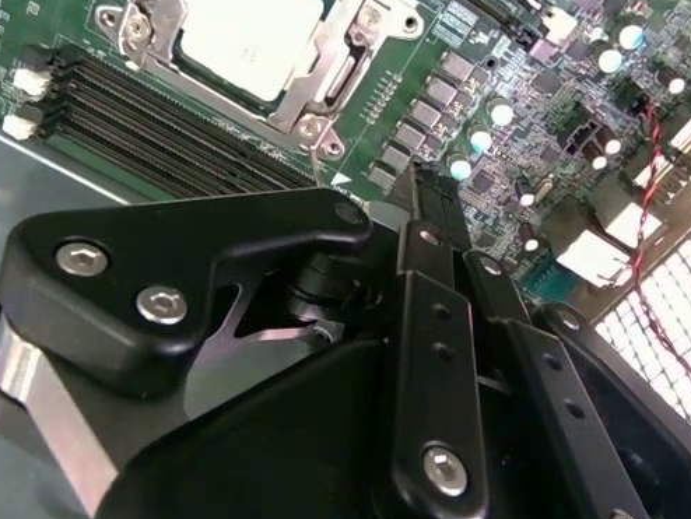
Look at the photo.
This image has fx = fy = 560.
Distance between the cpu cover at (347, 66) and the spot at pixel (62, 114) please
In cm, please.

11.4 cm

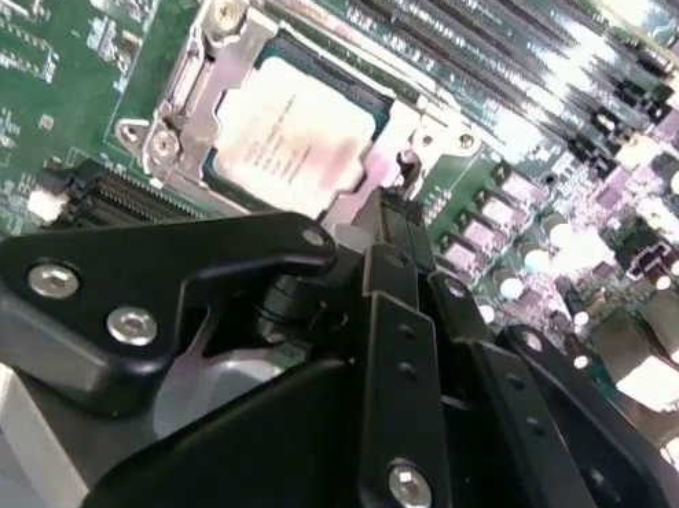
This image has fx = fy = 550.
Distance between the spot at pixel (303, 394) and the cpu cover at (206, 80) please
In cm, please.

11.4 cm

